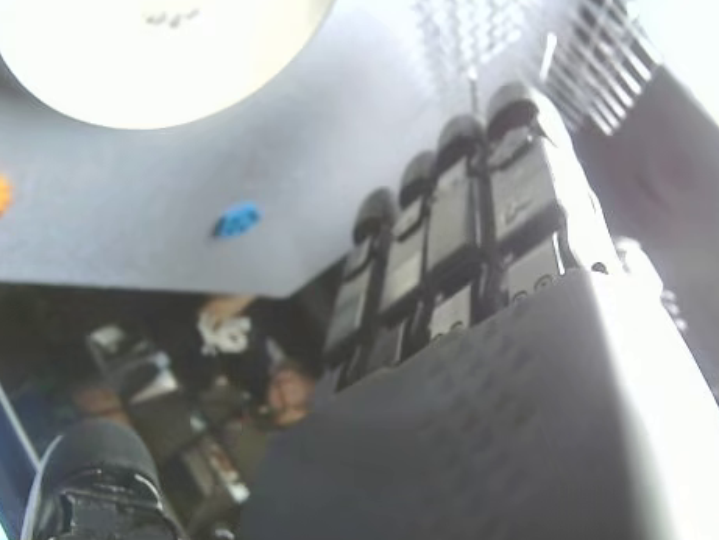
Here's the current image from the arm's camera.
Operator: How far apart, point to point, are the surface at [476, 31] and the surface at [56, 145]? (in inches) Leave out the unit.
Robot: 15.8
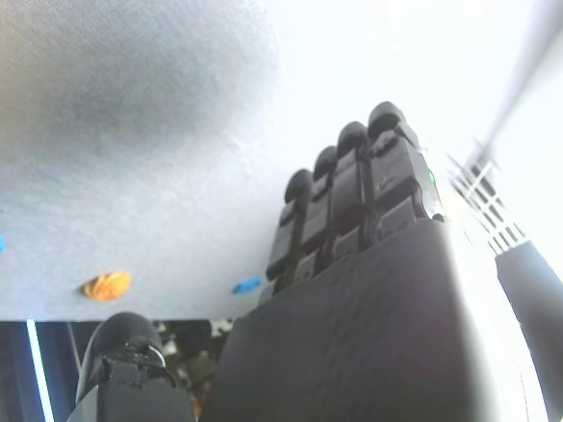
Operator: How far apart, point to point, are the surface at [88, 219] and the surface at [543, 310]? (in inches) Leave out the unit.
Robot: 28.4
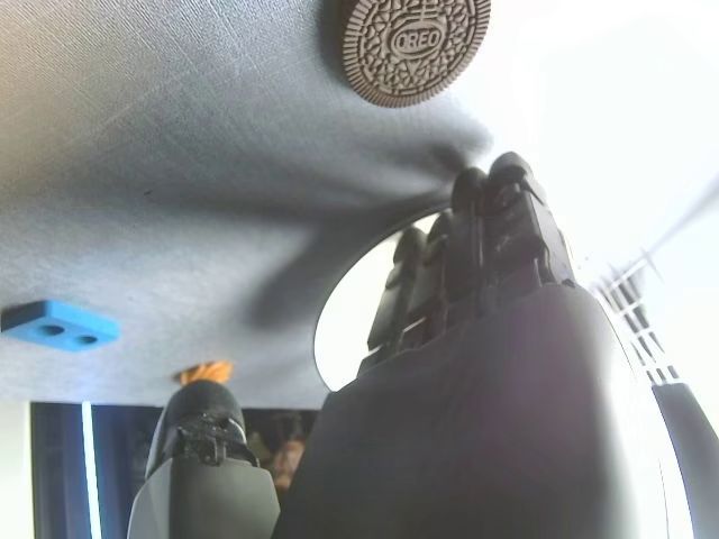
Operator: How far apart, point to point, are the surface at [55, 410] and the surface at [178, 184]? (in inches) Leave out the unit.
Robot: 21.5
